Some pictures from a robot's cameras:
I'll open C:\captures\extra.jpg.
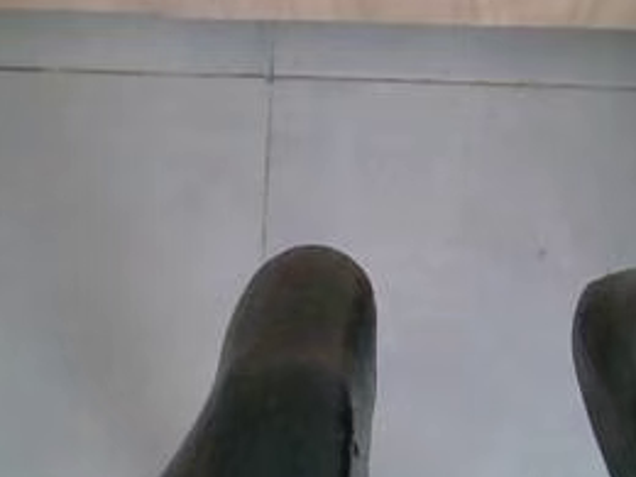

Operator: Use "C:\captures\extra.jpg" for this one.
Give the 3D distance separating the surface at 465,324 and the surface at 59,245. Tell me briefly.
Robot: 11.2 inches
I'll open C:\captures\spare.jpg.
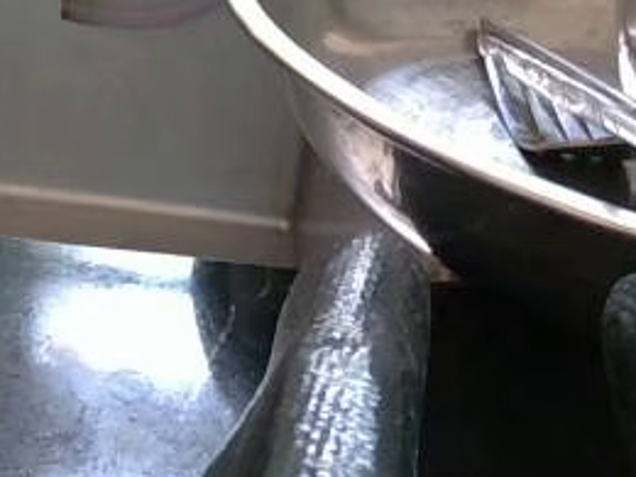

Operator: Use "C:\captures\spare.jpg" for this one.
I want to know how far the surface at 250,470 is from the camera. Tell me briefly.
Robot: 2.6 inches.
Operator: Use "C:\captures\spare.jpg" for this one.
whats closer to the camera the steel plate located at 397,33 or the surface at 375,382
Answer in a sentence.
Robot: The surface at 375,382 sits closer.
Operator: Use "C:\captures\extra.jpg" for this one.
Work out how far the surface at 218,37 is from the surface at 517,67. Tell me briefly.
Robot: About 8.2 inches, straight-line.
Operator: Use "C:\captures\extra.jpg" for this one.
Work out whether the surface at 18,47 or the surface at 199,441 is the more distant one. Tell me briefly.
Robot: Farther: the surface at 18,47
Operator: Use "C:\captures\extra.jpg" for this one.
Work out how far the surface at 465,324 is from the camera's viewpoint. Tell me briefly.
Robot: Depth: 25.9 inches.
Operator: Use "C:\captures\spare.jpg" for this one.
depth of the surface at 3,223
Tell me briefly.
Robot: Roughly 22.8 inches from the viewpoint.
